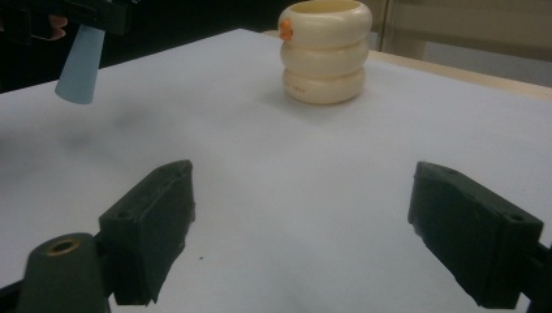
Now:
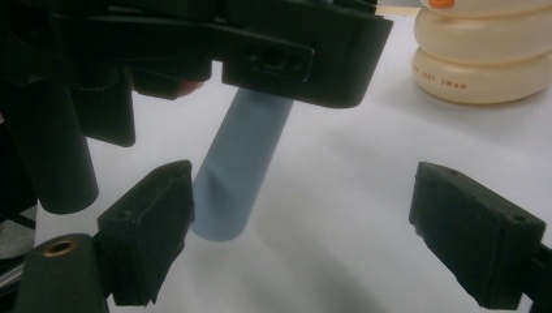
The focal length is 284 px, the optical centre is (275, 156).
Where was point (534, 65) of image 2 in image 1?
[343, 82]
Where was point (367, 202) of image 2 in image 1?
[232, 157]
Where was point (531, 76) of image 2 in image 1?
[343, 88]
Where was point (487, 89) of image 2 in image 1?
[320, 94]
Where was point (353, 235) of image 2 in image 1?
[217, 174]
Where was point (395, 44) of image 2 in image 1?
hidden
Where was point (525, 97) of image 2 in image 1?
[344, 102]
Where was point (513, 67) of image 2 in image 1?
[332, 81]
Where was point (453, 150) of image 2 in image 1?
[294, 130]
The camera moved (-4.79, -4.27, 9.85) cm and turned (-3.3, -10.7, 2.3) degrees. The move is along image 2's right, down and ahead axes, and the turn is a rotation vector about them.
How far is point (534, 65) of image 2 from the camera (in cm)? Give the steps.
In image 1: (343, 82)
Lens distortion: small
Without the rotation = (343, 82) rotated by (3.3, 10.7, -2.3) degrees = (401, 55)
Disparity in x = 401 - 534 = -133 px
Pixels from centre = 401 - 275 = 126 px
Depth = (focal length * move right - pixels from centre * move ahead) / disparity = (284 * (-4.79) - 126 * 9.85) / (-133) = (-1360.36 - 1241.1) / (-133) = -2601.46 / (-133) = 19.6 cm
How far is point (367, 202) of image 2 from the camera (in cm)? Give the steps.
In image 1: (232, 157)
Lens distortion: small
Without the rotation = (232, 157) rotated by (3.3, 10.7, -2.3) degrees = (285, 141)
Disparity in x = 285 - 367 = -82 px
Pixels from centre = 285 - 275 = 10 px
Depth = (focal length * move right - pixels from centre * move ahead) / disparity = (284 * (-4.79) - 10 * 9.85) / (-82) = (-1360.36 - 98.5) / (-82) = -1458.86 / (-82) = 17.8 cm
